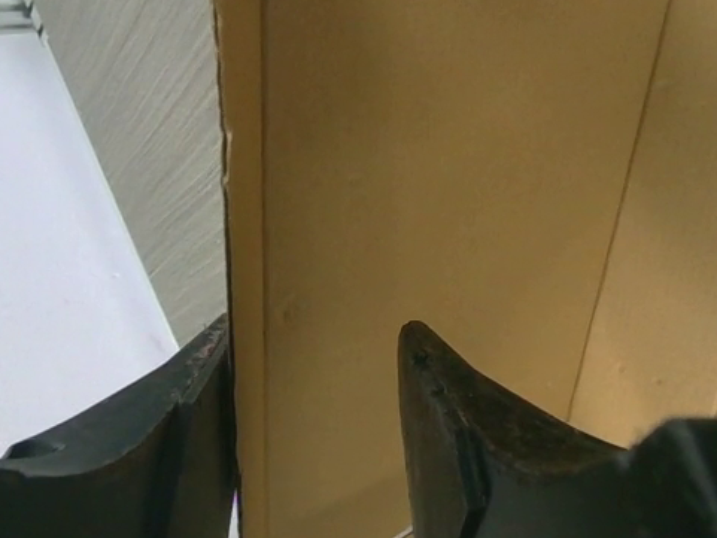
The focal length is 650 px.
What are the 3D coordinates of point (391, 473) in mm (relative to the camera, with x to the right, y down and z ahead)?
(10, 64, 206)

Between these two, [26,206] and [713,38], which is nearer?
[713,38]

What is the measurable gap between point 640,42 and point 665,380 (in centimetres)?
14.5

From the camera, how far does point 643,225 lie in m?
0.276

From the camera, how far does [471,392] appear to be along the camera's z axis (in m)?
0.097

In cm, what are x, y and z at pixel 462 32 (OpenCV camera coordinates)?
(2.8, -6.3, 17.0)

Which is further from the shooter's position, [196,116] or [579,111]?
[196,116]

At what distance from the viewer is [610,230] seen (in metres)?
0.284

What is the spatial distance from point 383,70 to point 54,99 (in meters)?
0.676

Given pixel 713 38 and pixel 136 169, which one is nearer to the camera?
pixel 713 38

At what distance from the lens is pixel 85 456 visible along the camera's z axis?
6.9 cm

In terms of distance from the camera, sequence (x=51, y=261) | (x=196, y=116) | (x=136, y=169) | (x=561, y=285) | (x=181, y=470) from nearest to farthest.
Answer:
(x=181, y=470), (x=561, y=285), (x=196, y=116), (x=136, y=169), (x=51, y=261)

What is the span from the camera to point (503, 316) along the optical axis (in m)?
0.245

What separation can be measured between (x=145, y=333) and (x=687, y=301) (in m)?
0.563

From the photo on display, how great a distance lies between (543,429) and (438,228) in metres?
0.115

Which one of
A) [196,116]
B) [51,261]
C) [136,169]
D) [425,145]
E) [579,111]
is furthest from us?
[51,261]

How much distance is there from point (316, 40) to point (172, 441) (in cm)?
8.8

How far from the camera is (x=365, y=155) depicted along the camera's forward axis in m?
0.157

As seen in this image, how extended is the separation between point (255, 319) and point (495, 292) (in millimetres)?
117

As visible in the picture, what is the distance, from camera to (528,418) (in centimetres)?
8.8

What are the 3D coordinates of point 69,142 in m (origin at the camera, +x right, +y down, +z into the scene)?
(-0.326, -0.143, 0.706)

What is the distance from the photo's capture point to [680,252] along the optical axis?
268 millimetres

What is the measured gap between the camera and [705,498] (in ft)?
0.111
